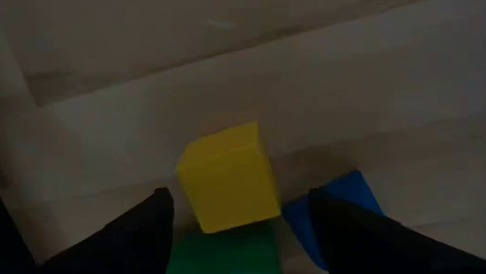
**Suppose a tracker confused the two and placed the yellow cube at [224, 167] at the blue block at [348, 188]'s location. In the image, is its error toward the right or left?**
Right

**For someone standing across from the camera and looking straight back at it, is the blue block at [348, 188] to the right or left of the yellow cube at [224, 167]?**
Left

